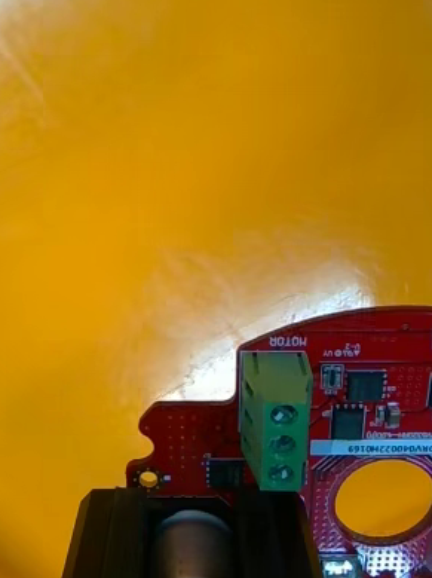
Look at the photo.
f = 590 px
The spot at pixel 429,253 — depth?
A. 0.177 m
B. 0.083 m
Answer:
A
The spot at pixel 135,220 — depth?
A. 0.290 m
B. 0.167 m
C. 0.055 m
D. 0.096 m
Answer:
B
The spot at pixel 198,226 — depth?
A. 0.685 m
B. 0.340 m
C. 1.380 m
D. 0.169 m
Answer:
D
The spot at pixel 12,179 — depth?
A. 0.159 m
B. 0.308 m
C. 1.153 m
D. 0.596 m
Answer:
A
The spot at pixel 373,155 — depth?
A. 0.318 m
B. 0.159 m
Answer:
B
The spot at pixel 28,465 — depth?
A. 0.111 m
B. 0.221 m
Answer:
B
